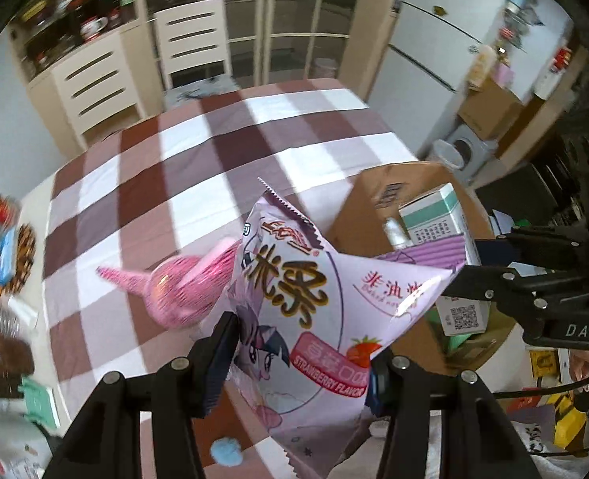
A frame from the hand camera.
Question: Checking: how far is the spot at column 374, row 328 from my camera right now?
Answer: 5.7 cm

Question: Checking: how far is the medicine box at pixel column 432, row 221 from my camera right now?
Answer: 11.7 cm

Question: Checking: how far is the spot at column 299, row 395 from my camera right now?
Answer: 6.6 cm

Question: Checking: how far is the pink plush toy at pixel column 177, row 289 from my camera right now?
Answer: 23.1 cm

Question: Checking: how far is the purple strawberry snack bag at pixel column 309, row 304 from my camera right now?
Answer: 6.8 cm

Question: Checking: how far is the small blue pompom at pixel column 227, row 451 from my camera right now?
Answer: 21.4 cm

